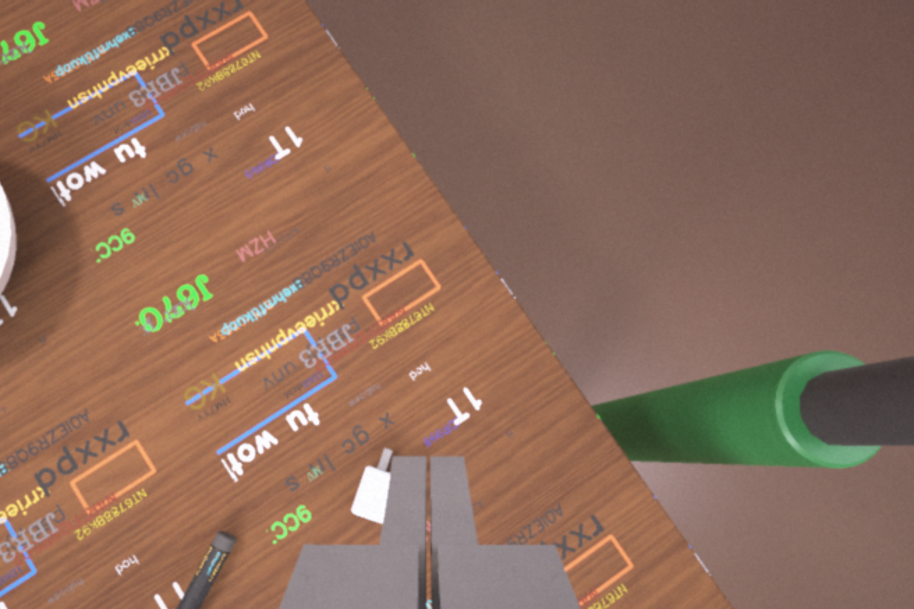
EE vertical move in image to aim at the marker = down
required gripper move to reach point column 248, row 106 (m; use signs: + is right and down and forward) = [-0.15, -0.16, +0.38]
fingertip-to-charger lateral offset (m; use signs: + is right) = -0.04
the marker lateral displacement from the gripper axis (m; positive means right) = -0.16
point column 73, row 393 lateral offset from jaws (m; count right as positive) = -0.27
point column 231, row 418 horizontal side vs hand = left
